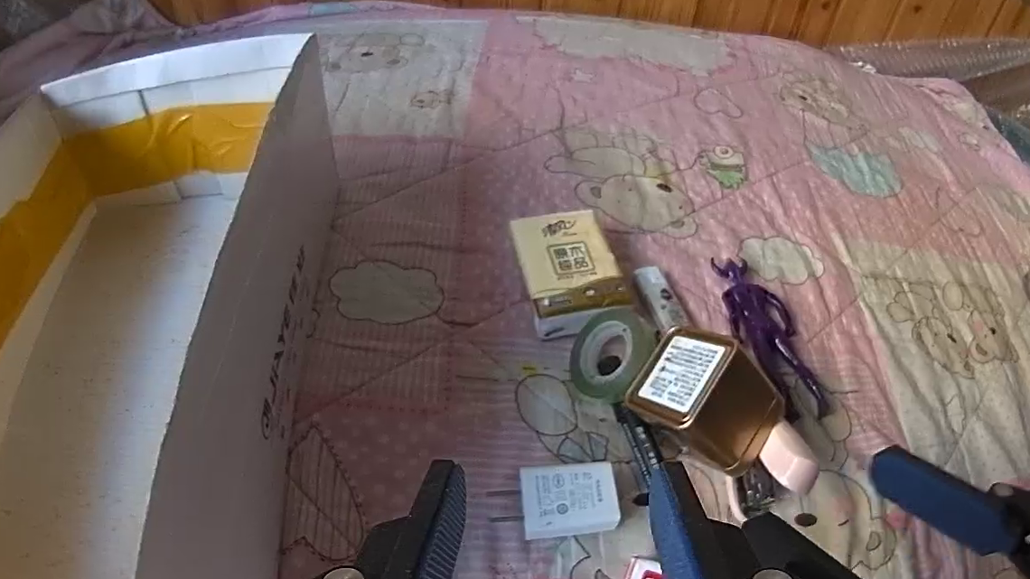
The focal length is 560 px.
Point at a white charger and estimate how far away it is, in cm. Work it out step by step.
Pixel: (569, 501)
Endpoints: (522, 504), (617, 495)
Span in pixels = √((617 - 522)² + (504 - 495)²) = 95 px
Actual span ≈ 4.2 cm
Distance = focal length · actual span / span in pixels = 560 · 4.2 / 95 = 24.8 cm
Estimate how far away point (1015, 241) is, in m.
0.436
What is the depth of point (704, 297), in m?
0.336
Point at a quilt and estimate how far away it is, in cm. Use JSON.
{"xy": [876, 167], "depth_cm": 45.8}
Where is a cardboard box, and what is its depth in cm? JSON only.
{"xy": [107, 312], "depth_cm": 27.8}
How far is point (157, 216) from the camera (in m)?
0.327
